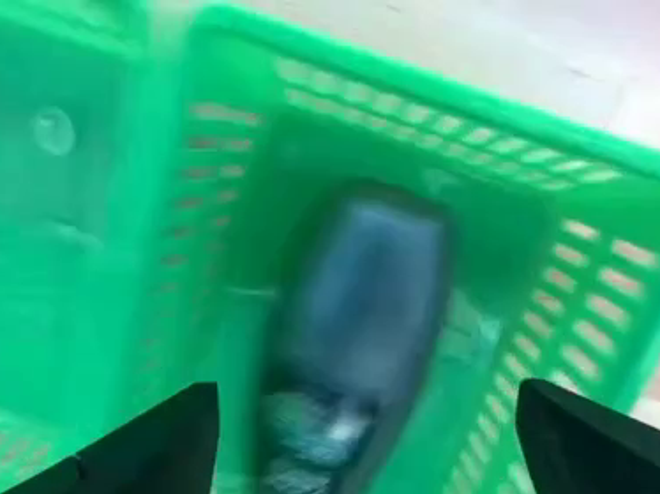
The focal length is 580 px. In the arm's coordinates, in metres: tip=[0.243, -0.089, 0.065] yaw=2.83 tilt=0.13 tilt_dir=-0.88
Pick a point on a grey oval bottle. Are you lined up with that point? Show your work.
Grey oval bottle: pixel (348, 344)
Where the gripper would land: (388, 351)
Error right in the image ≈ -0.010 m
Error up in the image ≈ 0.002 m
Image right, in the arm's axes = (cos(yaw), sin(yaw)) = (cos(2.83), sin(2.83)) = (-0.952, 0.307)
Image up, in the arm's axes = (-sin(yaw), cos(yaw)) = (-0.307, -0.952)
Move = error right * image right + error up * image up = -0.010 * (-0.952, 0.307) + 0.002 * (-0.307, -0.952) = (0.009, -0.005) m
Target = tip + move = (0.243, -0.089) + (0.009, -0.005) = (0.252, -0.094) m
Distance to move = sqrt(0.009^2 + (-0.005)^2) = 0.010 m
Lined up (within 0.02 m)? 0.010 < 0.02, so yes
